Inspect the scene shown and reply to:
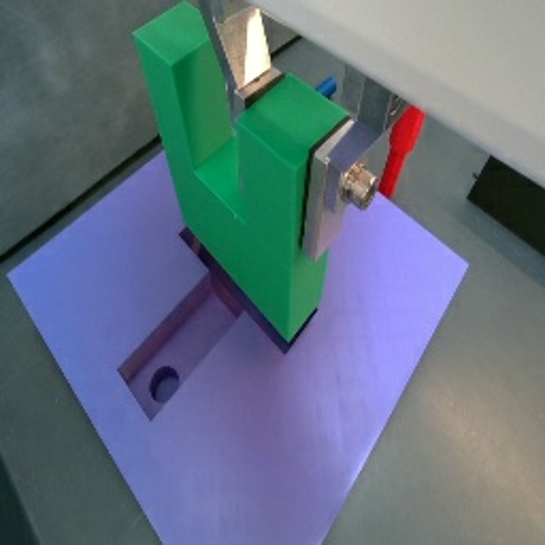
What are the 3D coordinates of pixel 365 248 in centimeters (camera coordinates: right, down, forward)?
(7.2, -1.5, 24.3)

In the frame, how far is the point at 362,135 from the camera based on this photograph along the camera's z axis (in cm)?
11.2

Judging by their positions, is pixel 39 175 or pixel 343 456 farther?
pixel 39 175

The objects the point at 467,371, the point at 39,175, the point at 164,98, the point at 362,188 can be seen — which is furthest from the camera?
the point at 39,175

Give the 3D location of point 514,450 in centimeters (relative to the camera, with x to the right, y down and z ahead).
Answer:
(17.8, 9.4, 23.6)

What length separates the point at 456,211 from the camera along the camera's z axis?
1.092ft

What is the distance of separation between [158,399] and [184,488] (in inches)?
2.50

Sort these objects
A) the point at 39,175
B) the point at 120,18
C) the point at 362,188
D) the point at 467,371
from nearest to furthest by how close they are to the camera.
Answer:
the point at 362,188 < the point at 467,371 < the point at 39,175 < the point at 120,18

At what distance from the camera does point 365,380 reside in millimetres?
201

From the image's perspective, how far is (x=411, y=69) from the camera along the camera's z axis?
0.222 ft

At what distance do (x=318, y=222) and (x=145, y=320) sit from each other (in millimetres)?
136

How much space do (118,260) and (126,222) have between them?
0.087ft

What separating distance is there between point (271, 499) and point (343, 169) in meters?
0.132

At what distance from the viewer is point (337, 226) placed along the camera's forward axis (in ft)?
0.454

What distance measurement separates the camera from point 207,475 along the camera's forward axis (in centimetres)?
17.6

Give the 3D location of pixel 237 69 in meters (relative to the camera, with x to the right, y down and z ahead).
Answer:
(-0.011, -0.058, 0.125)

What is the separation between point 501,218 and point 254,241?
0.949ft

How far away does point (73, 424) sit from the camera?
0.236m

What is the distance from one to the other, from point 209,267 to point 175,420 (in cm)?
8.5

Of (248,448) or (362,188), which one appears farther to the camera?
(248,448)

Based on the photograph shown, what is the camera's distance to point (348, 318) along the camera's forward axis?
218 millimetres

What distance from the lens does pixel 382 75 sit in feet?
0.238

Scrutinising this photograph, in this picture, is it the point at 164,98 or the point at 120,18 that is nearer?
the point at 164,98
